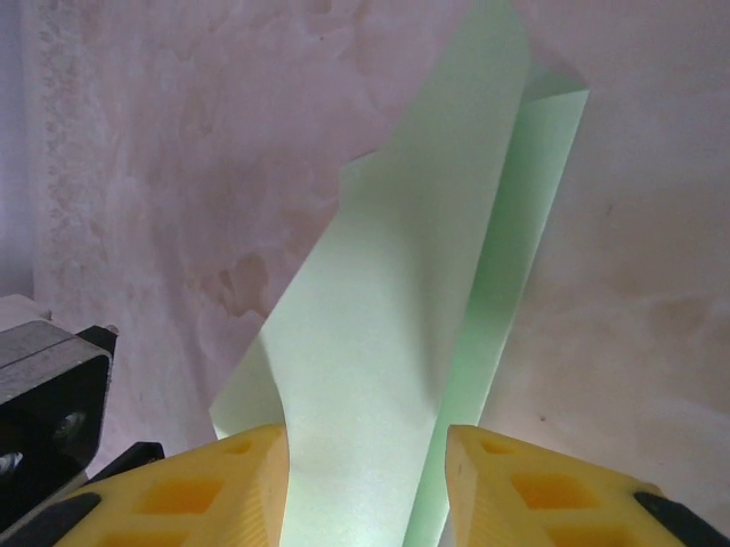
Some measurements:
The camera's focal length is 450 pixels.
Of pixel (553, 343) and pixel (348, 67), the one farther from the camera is pixel (348, 67).
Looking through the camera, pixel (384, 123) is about 5.1 inches away.
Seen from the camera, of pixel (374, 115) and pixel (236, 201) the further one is pixel (236, 201).
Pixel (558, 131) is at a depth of 3.7 inches.
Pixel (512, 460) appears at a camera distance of 2.9 inches.
